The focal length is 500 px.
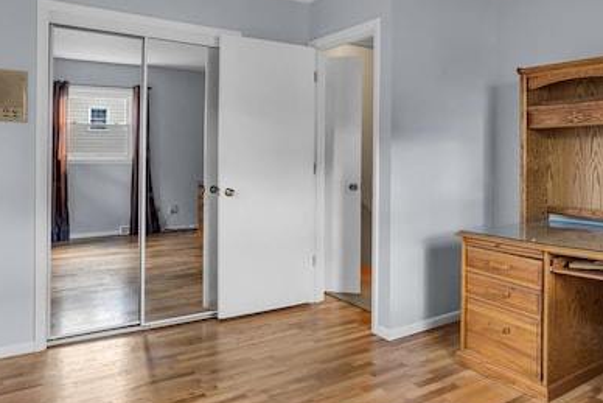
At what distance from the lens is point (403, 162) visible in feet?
10.8

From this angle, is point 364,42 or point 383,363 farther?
point 364,42

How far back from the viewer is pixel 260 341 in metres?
3.37

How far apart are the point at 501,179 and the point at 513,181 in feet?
0.41

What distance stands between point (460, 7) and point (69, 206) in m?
3.07

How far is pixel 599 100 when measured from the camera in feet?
8.75

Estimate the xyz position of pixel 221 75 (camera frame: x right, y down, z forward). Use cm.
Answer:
(-55, -89, 359)

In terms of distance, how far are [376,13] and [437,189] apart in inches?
50.2

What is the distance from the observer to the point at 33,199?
320 centimetres

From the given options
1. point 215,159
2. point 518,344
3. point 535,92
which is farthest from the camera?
point 215,159

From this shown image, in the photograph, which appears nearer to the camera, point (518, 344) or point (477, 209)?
point (518, 344)

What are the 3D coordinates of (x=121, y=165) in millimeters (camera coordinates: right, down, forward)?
(-1223, -260, 3665)

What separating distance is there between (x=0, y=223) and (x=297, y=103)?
2.02 m

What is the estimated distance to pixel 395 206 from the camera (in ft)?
10.8

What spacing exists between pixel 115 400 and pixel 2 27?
2.16 meters

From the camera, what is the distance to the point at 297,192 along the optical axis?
3.95 metres

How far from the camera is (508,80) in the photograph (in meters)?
3.57

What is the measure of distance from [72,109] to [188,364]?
71.2 inches

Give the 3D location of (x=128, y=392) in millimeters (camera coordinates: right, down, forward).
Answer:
(-842, 938, 2729)

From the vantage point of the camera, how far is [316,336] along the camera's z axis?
3.42 m

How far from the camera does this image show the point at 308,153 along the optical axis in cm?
396

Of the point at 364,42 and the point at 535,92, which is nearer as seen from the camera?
the point at 535,92

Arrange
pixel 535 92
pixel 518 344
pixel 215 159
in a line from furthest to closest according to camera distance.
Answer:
pixel 215 159 > pixel 535 92 > pixel 518 344
